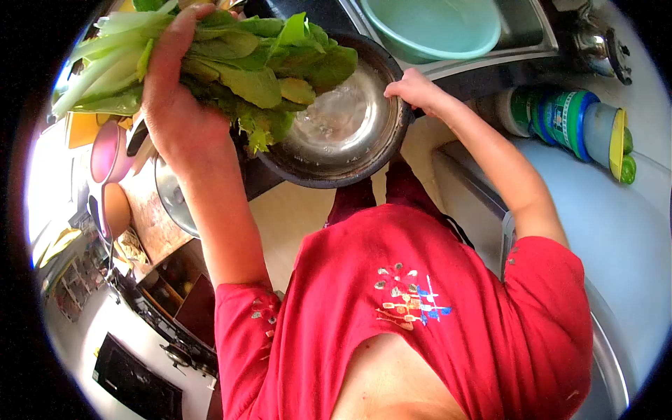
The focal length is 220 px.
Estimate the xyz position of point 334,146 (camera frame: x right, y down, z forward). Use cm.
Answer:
(-5.1, -13.5, 40.9)

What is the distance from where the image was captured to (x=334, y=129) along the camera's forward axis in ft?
1.334

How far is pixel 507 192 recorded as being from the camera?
248mm

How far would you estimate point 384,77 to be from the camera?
0.327 meters

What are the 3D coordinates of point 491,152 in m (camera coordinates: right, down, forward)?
(0.180, -0.085, 0.245)

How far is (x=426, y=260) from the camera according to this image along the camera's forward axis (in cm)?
21.3

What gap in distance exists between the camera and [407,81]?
0.280 meters

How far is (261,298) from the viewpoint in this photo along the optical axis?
20.8 cm

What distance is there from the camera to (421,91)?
274mm

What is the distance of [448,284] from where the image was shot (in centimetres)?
18.4

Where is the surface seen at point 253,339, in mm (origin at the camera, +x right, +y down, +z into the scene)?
(-109, 127, 171)

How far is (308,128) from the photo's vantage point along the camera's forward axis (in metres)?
0.400
